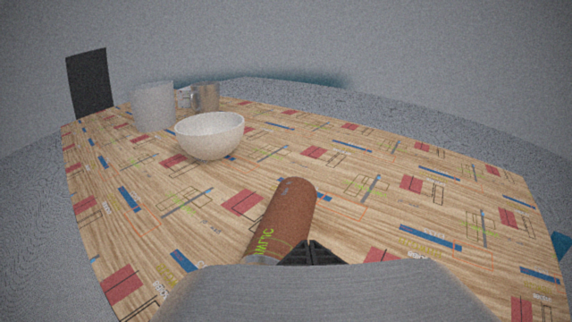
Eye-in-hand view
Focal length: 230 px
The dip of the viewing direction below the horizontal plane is 28 degrees.
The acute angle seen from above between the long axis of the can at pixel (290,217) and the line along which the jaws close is 77 degrees.
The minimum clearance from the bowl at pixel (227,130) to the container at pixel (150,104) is 0.167 m.
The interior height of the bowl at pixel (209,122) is 0.058 m.
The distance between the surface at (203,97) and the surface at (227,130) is 0.329 m.
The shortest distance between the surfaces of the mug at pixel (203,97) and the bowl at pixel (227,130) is 0.178 m.
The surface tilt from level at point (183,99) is 90 degrees.
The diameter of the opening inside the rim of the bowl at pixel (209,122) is 0.132 m.
